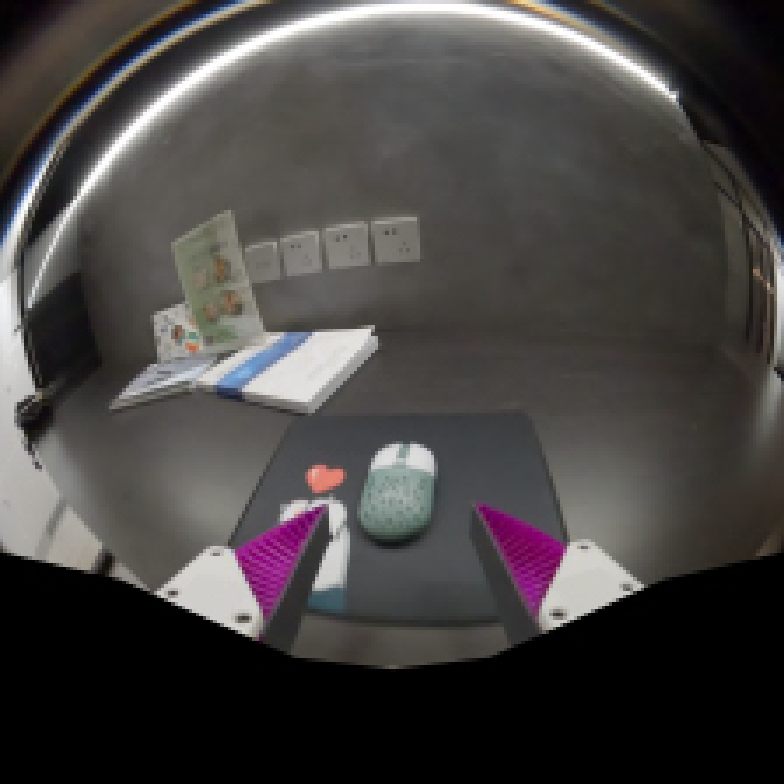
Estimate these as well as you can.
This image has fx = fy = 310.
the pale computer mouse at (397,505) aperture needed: 6 centimetres
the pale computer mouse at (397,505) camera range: 23 centimetres
